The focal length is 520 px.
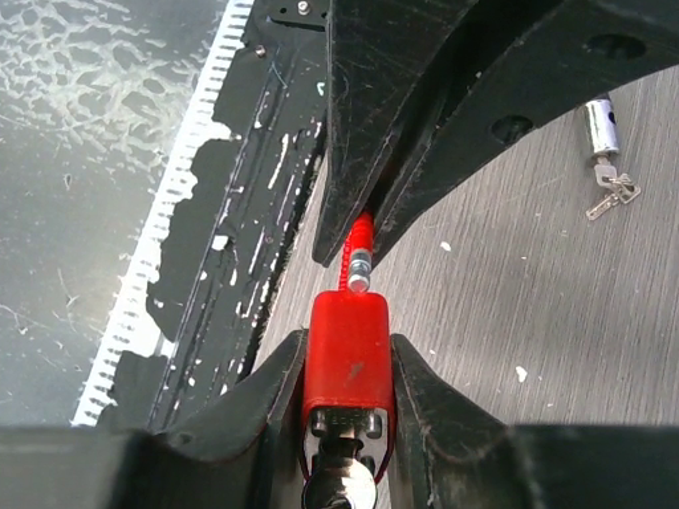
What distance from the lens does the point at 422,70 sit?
3.71 inches

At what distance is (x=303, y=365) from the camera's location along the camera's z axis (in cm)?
11.8

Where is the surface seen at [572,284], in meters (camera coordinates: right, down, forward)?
(0.164, 0.021, 0.361)

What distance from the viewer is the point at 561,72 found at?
0.276 ft

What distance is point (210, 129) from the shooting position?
464 mm

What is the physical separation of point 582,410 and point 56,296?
1.419 ft

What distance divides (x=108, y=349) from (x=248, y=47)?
11.40 inches

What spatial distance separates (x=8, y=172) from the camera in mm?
506

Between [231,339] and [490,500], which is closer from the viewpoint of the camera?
[490,500]

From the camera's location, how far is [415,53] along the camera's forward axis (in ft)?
0.296

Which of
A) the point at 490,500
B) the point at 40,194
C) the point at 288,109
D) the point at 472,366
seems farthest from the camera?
the point at 40,194

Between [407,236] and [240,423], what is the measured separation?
0.327 m

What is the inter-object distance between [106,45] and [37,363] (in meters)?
0.306

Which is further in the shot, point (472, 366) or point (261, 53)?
point (261, 53)

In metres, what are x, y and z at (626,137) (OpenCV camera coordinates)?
(0.211, -0.086, 0.378)

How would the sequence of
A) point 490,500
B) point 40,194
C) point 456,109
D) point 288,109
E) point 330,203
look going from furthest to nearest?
point 40,194 → point 288,109 → point 330,203 → point 456,109 → point 490,500

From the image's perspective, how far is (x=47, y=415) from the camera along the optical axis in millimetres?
430

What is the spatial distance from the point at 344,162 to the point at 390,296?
274 mm

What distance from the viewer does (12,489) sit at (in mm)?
32

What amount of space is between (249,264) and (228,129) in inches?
4.88

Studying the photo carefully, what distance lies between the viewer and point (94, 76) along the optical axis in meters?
0.511

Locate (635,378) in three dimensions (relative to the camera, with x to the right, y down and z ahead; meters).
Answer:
(0.198, 0.083, 0.335)

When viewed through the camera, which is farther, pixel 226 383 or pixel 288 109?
pixel 288 109
